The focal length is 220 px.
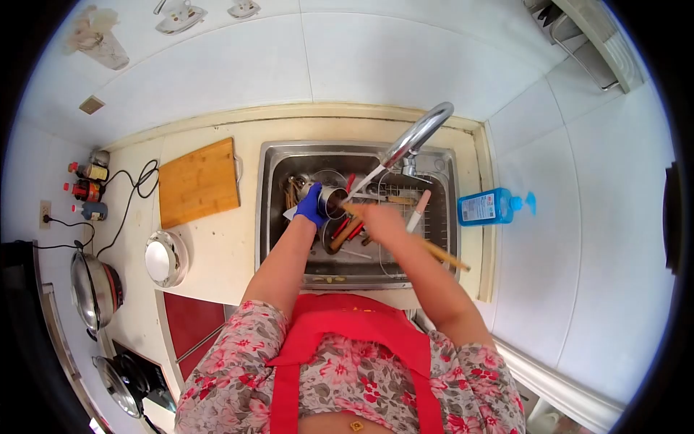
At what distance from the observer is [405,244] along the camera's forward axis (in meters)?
0.384

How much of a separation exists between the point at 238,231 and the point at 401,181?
537mm

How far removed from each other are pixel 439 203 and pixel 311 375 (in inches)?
24.82

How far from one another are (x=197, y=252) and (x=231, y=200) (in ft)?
0.697

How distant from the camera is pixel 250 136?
628 mm

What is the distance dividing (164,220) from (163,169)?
0.616 feet

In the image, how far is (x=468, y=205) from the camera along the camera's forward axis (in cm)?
57.2

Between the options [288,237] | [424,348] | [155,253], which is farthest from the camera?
[155,253]

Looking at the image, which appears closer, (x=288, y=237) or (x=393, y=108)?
(x=288, y=237)

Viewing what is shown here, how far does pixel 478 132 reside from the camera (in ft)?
2.077

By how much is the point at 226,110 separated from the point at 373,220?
22.73 inches

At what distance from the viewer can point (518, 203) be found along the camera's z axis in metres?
0.415

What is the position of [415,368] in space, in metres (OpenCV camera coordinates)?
(0.084, 0.169, 0.200)

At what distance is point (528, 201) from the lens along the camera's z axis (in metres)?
0.376

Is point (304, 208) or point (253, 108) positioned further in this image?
point (253, 108)

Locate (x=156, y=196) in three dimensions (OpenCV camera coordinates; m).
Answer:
(-0.661, -0.082, 0.593)

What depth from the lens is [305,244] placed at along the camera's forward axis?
1.478ft

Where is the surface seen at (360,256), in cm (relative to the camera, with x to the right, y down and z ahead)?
(7.0, 13.4, 80.4)

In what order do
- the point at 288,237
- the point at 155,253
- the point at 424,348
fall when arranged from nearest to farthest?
the point at 424,348 < the point at 288,237 < the point at 155,253

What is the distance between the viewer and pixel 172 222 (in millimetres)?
595

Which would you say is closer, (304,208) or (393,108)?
(304,208)

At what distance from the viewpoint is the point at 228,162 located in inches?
23.80

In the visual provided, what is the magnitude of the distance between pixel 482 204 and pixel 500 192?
0.227 ft
